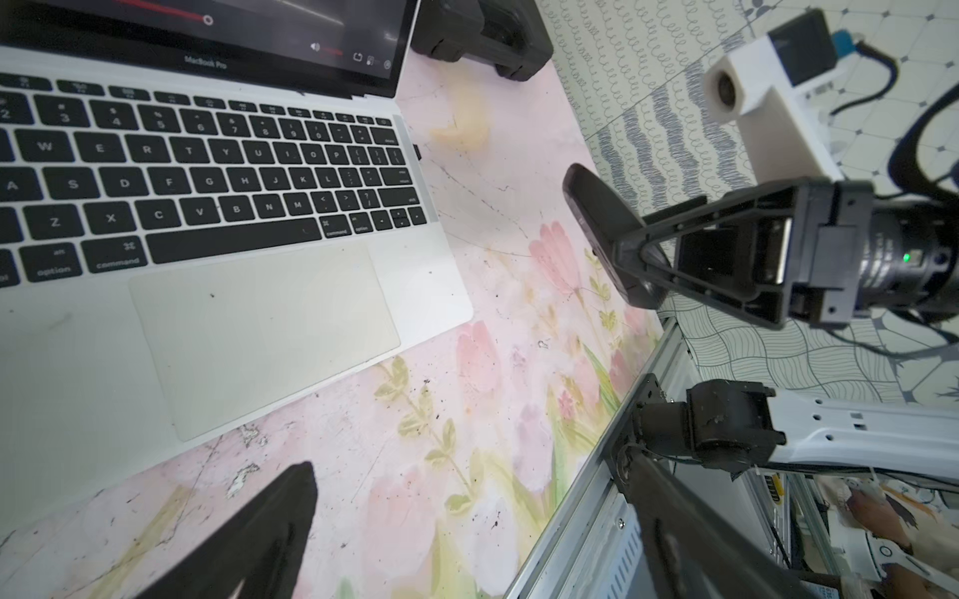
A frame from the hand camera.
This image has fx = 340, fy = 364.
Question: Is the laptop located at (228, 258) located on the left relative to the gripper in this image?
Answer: yep

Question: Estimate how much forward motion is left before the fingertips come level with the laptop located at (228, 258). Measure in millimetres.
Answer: Approximately 129 mm.

